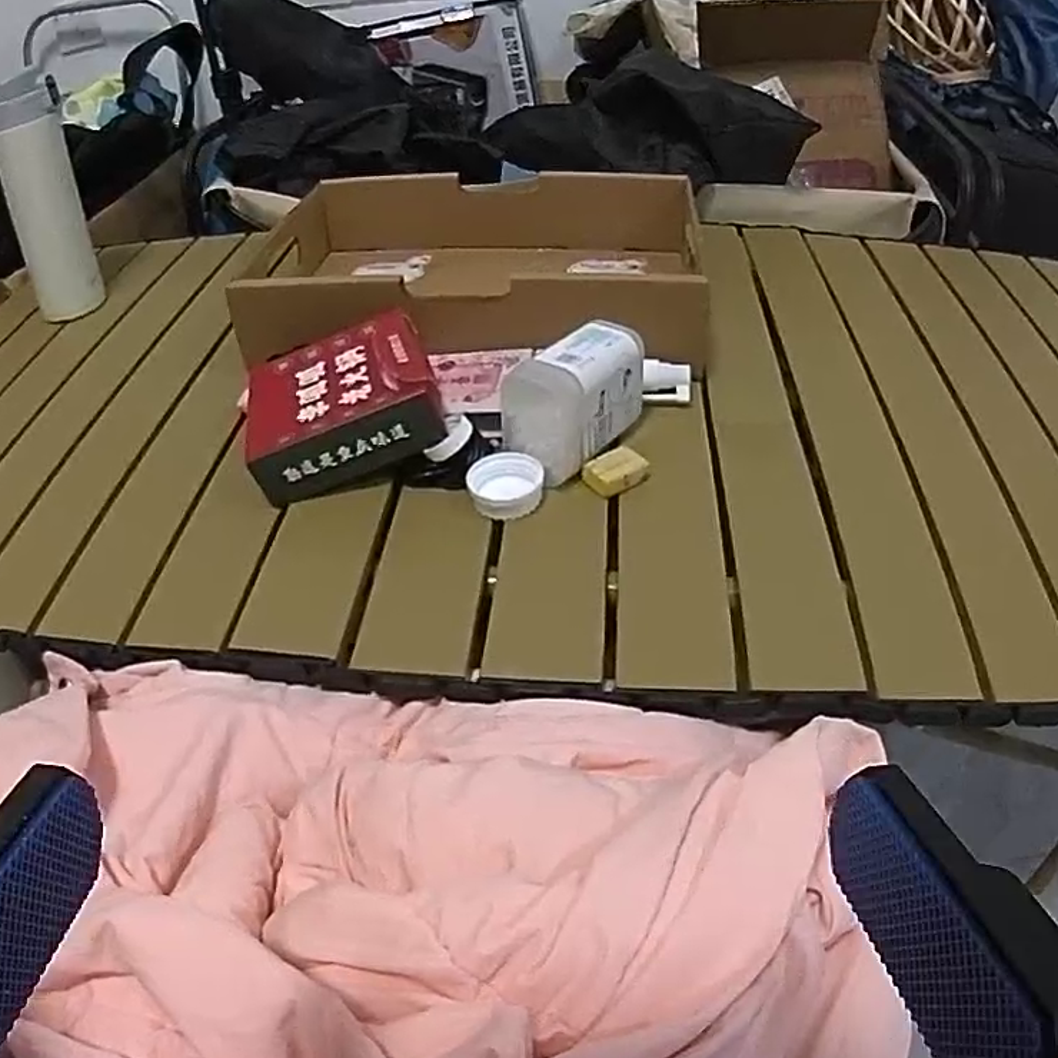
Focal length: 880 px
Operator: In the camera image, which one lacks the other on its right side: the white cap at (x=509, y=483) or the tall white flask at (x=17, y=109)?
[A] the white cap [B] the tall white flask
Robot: [A] the white cap
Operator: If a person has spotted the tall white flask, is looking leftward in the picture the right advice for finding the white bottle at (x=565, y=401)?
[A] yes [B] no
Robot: [B] no
